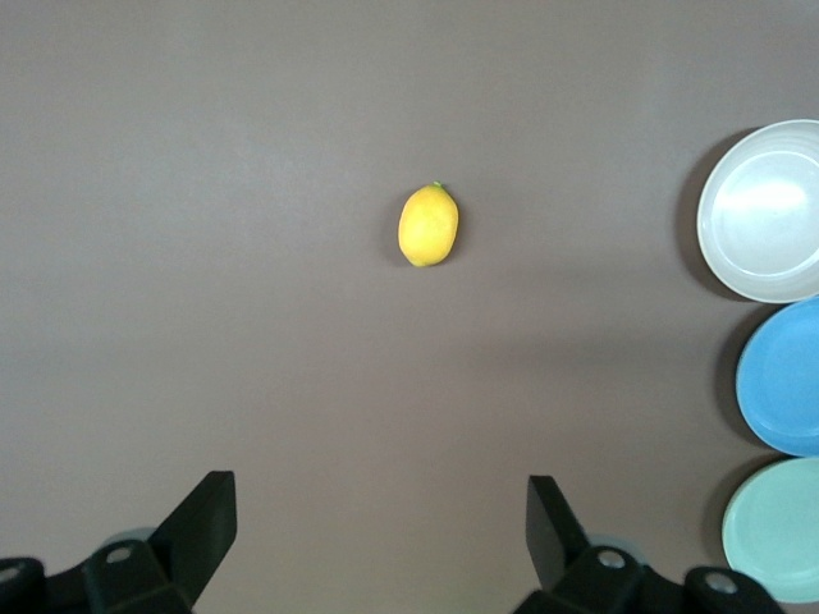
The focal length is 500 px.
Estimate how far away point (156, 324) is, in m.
0.596
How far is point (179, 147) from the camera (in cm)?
56.0
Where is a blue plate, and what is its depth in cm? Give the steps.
Pixel: (777, 371)
Opposite edges: (777, 312), (777, 448)
Size in the image = 448 − 312 = 136 px
Physical size ≈ 16.6 cm
Depth = focal length × physical size ÷ size in the image = 500 × 16.6 ÷ 136 = 61.0 cm
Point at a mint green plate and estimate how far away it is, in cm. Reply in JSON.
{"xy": [772, 514], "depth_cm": 61.0}
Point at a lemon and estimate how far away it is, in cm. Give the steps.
Pixel: (428, 227)
Opposite edges: (428, 186), (428, 265)
Size in the image = 265 − 186 = 79 px
Physical size ≈ 8.4 cm
Depth = focal length × physical size ÷ size in the image = 500 × 8.4 ÷ 79 = 53.2 cm
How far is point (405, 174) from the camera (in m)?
0.562
